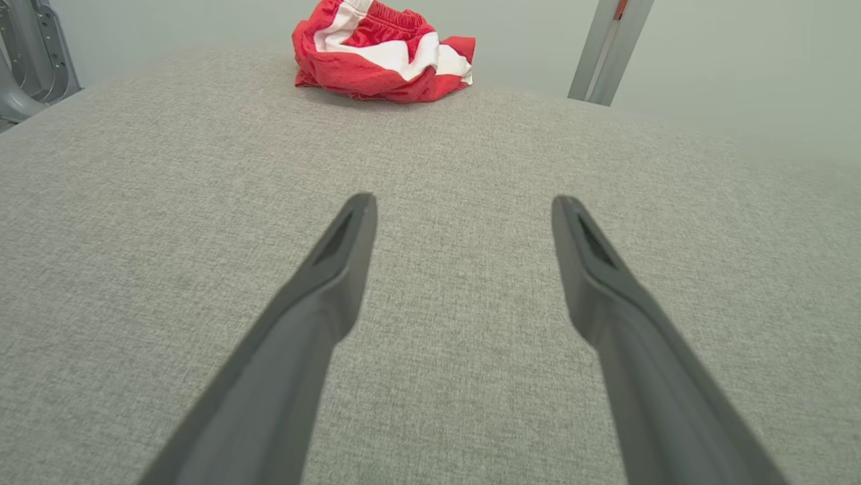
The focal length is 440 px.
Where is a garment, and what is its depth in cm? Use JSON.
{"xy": [373, 53], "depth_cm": 34.5}
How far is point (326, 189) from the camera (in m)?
0.268
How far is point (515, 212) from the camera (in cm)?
27.6
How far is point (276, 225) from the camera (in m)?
0.240
